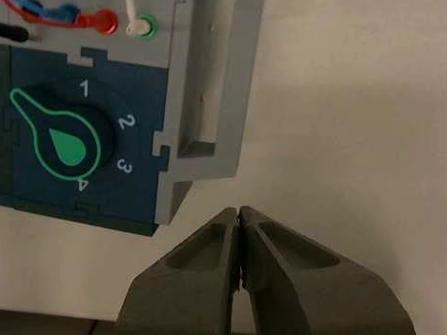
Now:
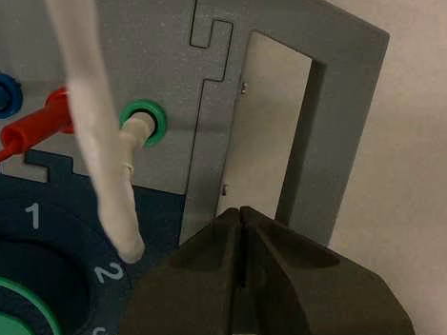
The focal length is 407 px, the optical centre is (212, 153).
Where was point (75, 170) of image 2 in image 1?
[108, 58]
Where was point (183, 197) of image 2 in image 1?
[167, 70]
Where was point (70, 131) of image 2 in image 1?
[106, 33]
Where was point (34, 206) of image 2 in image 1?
[85, 82]
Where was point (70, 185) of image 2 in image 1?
[105, 68]
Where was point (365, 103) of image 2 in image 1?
[259, 9]
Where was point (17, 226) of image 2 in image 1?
[76, 96]
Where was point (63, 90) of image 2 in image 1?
[102, 10]
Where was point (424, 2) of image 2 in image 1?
out of view
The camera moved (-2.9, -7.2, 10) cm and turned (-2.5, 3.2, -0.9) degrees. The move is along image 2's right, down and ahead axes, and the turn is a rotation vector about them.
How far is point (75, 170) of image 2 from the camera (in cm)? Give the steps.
In image 1: (108, 58)
Lens distortion: small
Without the rotation = (108, 58) rotated by (2.5, -3.2, 0.9) degrees = (84, 36)
Parallax in y = 36 − 170 = -134 px
Pixels from centre = 36 − 153 = -117 px
Depth = (focal length × move down − pixels from centre × move ahead) / parallax = (407 × (-7.2) − (-117) × 10) / (-134) = (-2930.4 − (-1170)) / (-134) = -1760.4 / (-134) = 13.1 cm
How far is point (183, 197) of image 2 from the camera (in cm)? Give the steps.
In image 1: (167, 70)
Lens distortion: small
Without the rotation = (167, 70) rotated by (2.5, -3.2, 0.9) degrees = (145, 50)
Parallax in y = 50 − 197 = -147 px
Pixels from centre = 50 − 153 = -103 px
Depth = (focal length × move down − pixels from centre × move ahead) / parallax = (407 × (-7.2) − (-103) × 10) / (-147) = (-2930.4 − (-1030)) / (-147) = -1900.4 / (-147) = 12.9 cm
